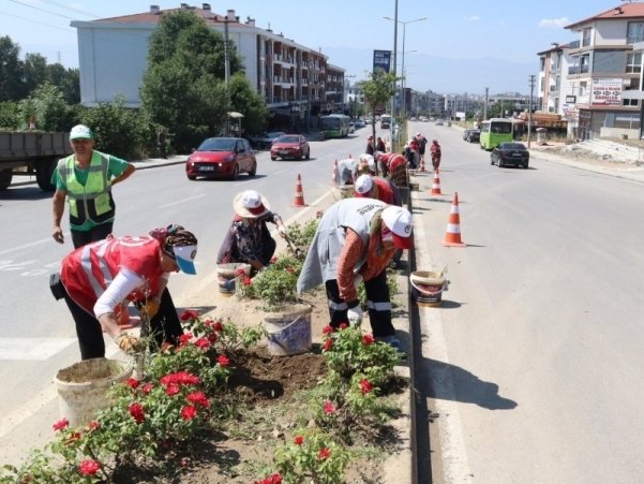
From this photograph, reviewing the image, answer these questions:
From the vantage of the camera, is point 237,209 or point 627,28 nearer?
point 237,209

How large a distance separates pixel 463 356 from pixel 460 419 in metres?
1.45

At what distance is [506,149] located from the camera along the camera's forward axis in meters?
37.1

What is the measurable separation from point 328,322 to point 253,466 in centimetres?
297

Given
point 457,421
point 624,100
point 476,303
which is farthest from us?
point 624,100

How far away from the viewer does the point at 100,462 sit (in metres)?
3.42

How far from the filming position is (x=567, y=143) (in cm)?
6739

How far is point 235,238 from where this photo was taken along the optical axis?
809cm

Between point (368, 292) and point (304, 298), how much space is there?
1.95 metres

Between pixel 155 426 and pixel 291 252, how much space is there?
15.5ft

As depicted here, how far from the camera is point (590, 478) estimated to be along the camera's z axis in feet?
14.1

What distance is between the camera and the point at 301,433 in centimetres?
364

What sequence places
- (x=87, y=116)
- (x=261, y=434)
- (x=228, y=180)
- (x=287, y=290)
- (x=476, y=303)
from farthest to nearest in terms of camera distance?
(x=87, y=116), (x=228, y=180), (x=476, y=303), (x=287, y=290), (x=261, y=434)

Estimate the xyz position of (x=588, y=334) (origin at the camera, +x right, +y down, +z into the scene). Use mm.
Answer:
(2615, 904, 7264)

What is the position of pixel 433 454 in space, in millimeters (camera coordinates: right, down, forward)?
(695, 1325, 4597)

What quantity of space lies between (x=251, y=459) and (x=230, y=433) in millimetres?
351

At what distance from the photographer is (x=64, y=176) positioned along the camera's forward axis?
654 centimetres

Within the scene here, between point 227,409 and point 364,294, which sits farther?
point 364,294

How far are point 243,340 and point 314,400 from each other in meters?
1.06

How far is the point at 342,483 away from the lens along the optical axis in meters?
3.38

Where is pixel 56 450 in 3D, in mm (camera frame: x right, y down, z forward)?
(-1170, 915, 3208)

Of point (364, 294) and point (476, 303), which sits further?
point (476, 303)

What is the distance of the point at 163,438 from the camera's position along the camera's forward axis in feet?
11.9
